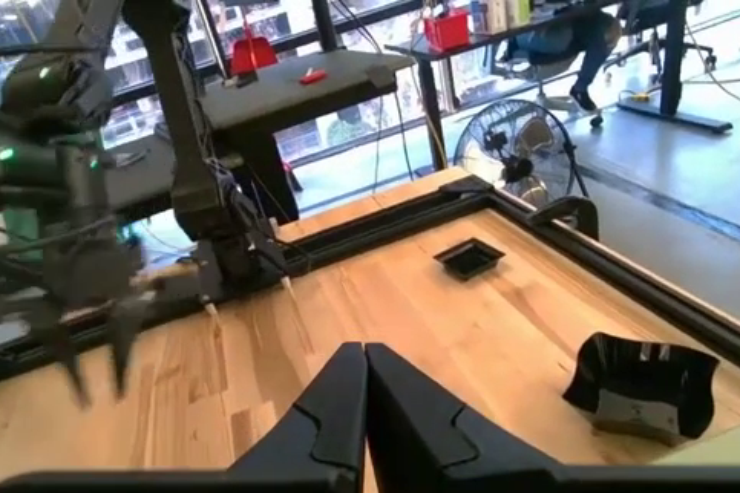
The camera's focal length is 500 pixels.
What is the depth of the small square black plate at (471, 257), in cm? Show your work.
Actual size ≈ 6.4 cm
Edge pixels: (447, 269), (492, 247)
Apparent size = sqrt((492 - 447)^2 + (269 - 247)^2) = 50 px
Depth = focal length * actual size / apparent size = 500 * 6.4 / 50 = 64.0 cm
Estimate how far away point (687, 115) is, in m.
2.881
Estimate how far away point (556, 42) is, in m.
2.917
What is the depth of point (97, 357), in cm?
64.8
